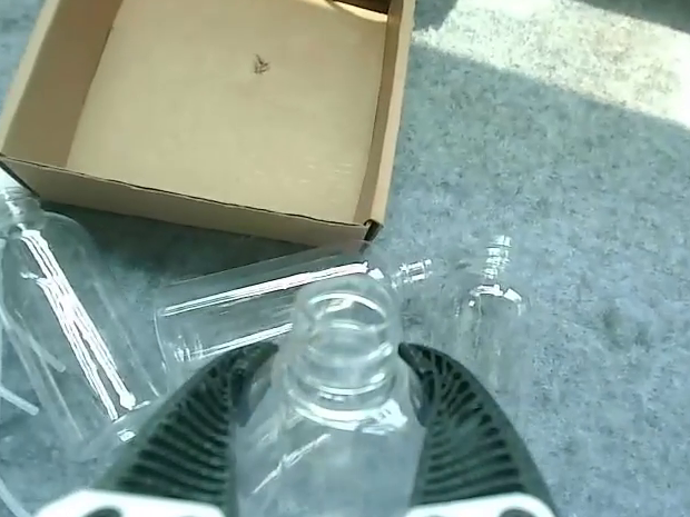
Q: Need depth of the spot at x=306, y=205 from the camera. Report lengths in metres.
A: The camera is 0.240m from the spot at x=306, y=205.
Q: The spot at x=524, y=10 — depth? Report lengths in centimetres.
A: I'd estimate 28.9cm.
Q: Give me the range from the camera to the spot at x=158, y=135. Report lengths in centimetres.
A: 24.3cm from the camera.
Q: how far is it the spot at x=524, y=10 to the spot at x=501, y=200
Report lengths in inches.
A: My estimate is 4.9in.
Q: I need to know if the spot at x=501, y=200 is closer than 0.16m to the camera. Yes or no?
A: No.
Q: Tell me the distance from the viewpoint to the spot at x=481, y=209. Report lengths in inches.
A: 9.8in or so.
